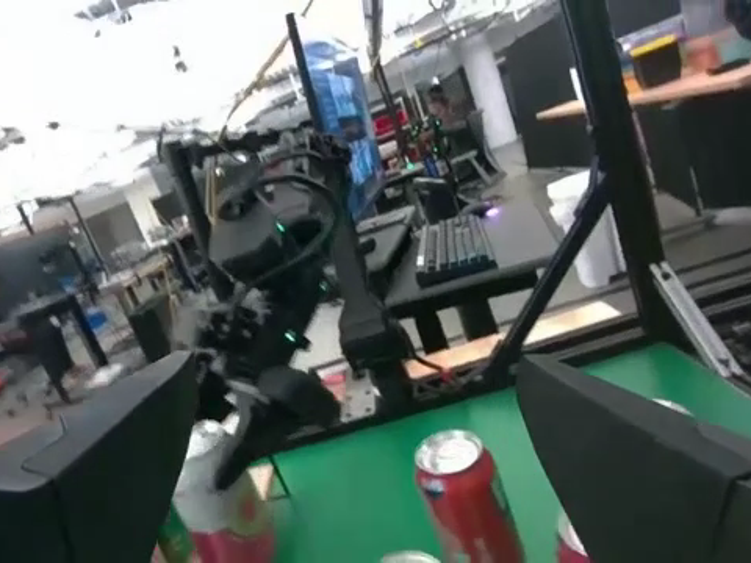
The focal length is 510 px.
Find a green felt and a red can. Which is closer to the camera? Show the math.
Green felt: pixel (351, 518), depth ≈ 56.3 cm
Red can: pixel (459, 484), depth ≈ 38.1 cm
Comparison: 38.1 < 56.3
Closer to the camera: red can
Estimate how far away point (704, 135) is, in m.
2.821
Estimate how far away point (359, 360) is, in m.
0.697
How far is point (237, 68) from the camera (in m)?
4.475
